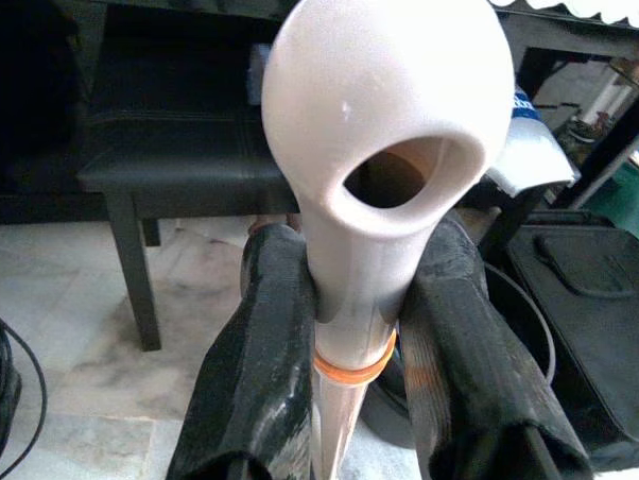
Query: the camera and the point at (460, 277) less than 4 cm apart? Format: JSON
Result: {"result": false}
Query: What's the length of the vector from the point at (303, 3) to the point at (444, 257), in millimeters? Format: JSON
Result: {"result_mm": 51}
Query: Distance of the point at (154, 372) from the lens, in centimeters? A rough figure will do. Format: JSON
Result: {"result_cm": 76}
